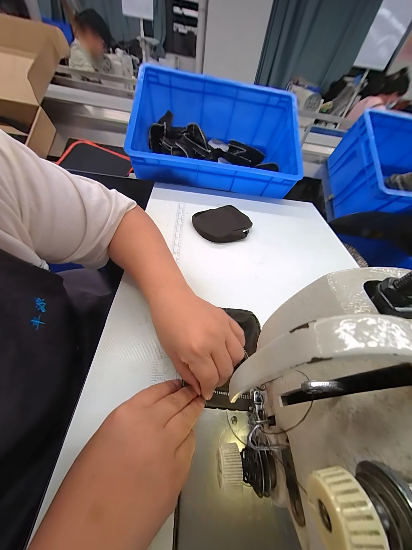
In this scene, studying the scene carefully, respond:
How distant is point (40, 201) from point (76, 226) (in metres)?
0.05

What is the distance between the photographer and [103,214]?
26.9 centimetres

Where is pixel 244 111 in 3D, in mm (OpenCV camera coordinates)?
(141, -599, 671)

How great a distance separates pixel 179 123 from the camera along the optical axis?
29.62 inches

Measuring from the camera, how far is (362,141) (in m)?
0.66

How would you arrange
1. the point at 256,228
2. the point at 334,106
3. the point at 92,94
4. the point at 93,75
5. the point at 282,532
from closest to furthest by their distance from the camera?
the point at 282,532 < the point at 256,228 < the point at 92,94 < the point at 93,75 < the point at 334,106

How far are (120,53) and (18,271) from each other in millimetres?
1928

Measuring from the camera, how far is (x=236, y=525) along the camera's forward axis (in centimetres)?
17.2

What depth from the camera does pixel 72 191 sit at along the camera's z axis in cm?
23.2

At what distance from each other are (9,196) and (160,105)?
755mm

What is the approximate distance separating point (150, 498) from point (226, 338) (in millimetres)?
130

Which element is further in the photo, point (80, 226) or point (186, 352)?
point (80, 226)

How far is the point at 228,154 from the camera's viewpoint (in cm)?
63.0

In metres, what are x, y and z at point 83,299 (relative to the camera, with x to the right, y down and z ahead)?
(-0.277, 0.056, 0.412)

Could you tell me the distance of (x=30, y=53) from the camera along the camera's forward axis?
666mm

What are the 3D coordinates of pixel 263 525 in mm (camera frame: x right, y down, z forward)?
(54, 235, 172)

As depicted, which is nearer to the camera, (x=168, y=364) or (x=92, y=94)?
(x=168, y=364)

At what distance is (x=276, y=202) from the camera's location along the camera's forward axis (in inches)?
23.67

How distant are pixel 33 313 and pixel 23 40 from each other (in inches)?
42.47

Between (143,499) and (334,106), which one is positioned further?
(334,106)

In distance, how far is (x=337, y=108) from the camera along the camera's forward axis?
59.47 inches

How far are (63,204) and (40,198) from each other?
24mm

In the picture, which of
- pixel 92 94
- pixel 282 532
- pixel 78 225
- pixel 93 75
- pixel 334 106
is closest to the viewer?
pixel 282 532
